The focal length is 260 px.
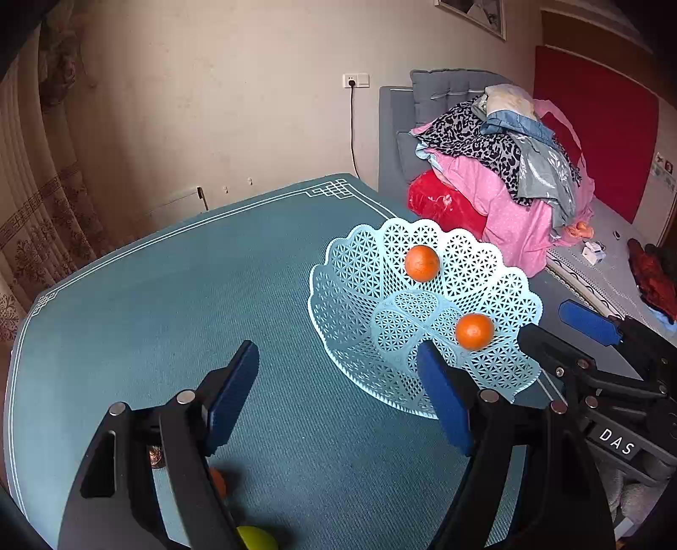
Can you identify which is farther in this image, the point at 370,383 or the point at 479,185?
the point at 479,185

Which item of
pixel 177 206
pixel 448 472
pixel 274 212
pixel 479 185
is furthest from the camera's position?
pixel 177 206

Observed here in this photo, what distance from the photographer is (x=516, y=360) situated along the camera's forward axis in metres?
0.17

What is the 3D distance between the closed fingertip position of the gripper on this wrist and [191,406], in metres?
0.08

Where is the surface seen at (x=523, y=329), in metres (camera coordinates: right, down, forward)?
(0.108, 0.030, 0.119)

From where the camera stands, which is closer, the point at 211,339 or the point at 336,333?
the point at 336,333

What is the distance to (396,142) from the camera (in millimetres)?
1378

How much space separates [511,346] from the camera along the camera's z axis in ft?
0.62

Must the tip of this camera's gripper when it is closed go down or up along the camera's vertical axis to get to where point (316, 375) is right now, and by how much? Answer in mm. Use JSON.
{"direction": "down", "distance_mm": 49}

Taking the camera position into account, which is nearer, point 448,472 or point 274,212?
point 448,472

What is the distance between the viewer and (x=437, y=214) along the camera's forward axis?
130.7 centimetres

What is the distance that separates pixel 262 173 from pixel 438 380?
140.5cm

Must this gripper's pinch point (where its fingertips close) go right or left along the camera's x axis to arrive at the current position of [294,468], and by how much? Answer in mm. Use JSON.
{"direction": "left", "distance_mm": 31}

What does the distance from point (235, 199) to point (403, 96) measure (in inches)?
45.52

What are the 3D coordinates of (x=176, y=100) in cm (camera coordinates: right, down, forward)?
(-73.0, -80.8, 81.7)

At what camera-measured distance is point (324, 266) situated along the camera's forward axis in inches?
8.90

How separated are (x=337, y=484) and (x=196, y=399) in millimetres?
142

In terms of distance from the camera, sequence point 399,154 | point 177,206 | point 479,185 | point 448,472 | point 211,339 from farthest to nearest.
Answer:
point 399,154
point 177,206
point 479,185
point 211,339
point 448,472

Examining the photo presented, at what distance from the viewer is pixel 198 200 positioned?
1180 mm

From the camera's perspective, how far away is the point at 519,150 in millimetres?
799

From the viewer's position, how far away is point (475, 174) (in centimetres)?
103.5

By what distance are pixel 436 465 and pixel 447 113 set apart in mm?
1641

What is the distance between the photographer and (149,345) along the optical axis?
8.87 inches

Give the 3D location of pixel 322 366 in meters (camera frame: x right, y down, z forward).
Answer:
(-0.012, 0.077, 0.218)

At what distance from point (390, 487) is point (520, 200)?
1.12m

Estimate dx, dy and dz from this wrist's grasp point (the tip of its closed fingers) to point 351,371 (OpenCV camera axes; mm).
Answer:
(10, 24, 23)

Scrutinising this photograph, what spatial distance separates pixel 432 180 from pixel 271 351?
1.38m
